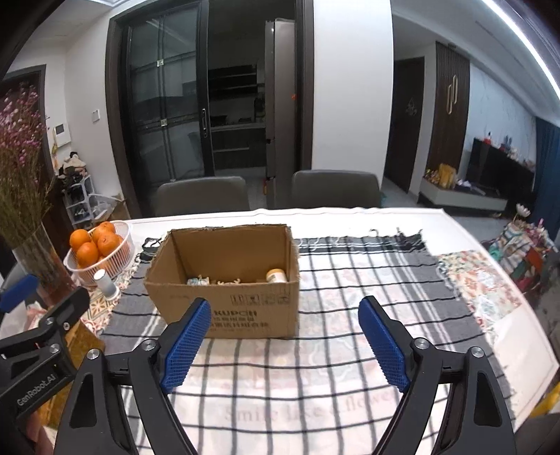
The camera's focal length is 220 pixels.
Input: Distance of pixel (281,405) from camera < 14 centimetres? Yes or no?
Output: No
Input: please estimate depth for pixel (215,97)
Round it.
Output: About 295 centimetres
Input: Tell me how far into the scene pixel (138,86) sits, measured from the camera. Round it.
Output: About 114 centimetres
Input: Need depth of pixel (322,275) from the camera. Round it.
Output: About 49 centimetres
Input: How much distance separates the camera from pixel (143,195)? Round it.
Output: About 165 centimetres
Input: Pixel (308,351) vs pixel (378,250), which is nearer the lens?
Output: Pixel (308,351)
